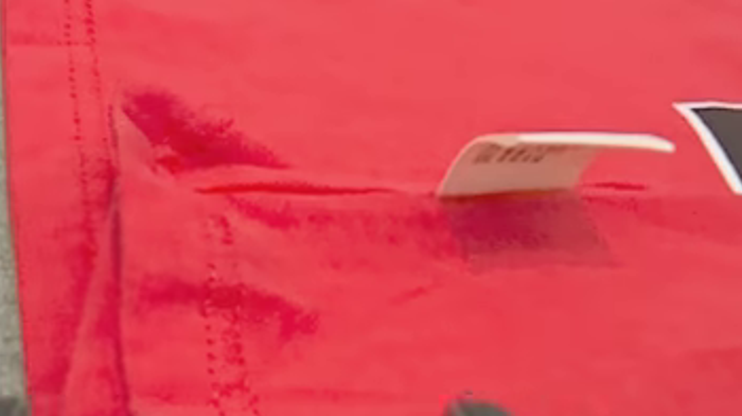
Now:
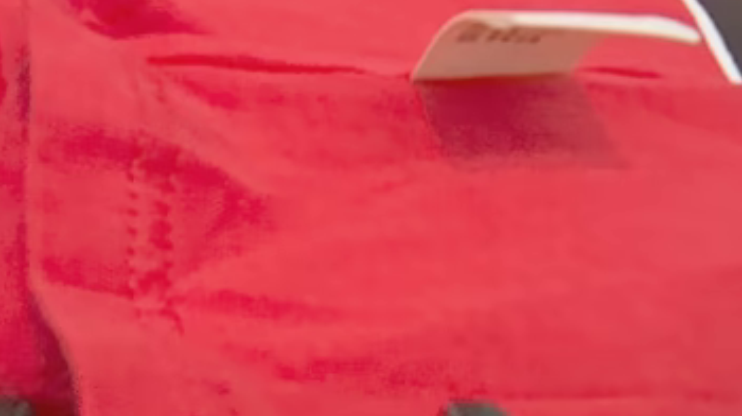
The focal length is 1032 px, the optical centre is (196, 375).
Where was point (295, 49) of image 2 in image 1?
[360, 171]
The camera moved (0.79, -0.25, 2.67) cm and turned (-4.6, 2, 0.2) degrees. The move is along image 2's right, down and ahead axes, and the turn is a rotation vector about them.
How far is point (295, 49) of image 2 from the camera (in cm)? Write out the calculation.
Same point in image 1: (360, 171)
Lens distortion: small
With the camera's turn undone = (360, 171) rotated by (4.6, -2, -0.2) degrees = (325, 84)
Parallax in y = 84 − 49 = 35 px
Pixels from centre = 84 − 375 = -291 px
Depth = (focal length × move down − pixels from centre × move ahead) / parallax = (1032 × (-0.25) − (-291) × 2.67) / 35 = (-258 − (-776.97)) / 35 = 518.97 / 35 = 14.8 cm
